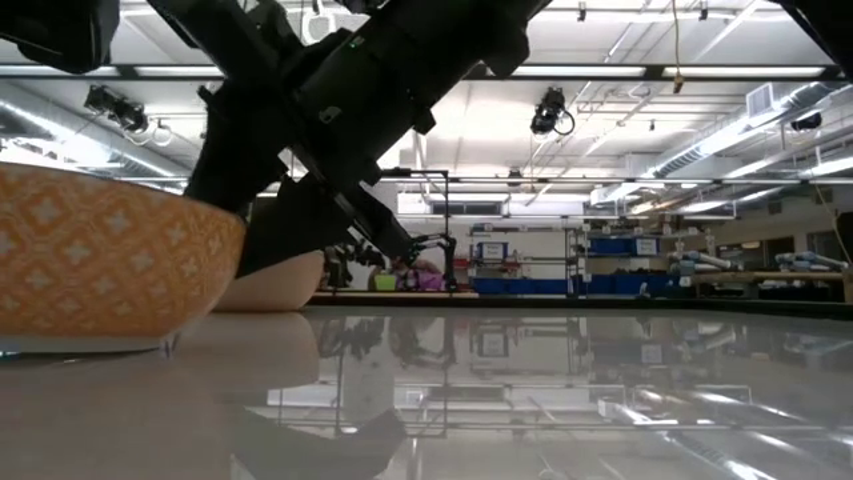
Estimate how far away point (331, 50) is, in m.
0.237
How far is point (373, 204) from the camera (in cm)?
27.1
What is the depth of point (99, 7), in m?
0.188
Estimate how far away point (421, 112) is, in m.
0.234
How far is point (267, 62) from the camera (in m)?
0.163
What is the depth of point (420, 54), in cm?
21.8
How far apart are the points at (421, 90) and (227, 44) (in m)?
0.101
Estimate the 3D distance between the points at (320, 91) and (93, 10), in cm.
9.9
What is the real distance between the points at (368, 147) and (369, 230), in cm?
8.1
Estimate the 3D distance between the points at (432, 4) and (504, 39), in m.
0.045
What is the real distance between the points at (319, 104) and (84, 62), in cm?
12.0
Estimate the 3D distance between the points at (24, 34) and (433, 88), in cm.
19.2
